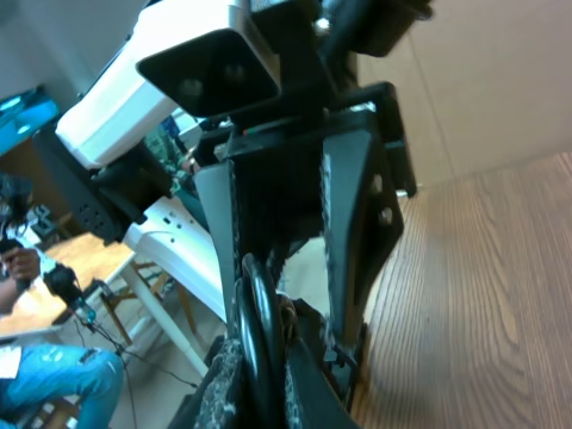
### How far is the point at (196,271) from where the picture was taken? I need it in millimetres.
Estimated at 405 millimetres.

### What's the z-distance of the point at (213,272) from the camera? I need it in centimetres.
It's 40.8 centimetres away.

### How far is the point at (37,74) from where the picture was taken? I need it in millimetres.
Around 4234 millimetres.

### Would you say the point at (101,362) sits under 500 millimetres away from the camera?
no

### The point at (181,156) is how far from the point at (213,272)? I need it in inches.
80.7 inches or so.

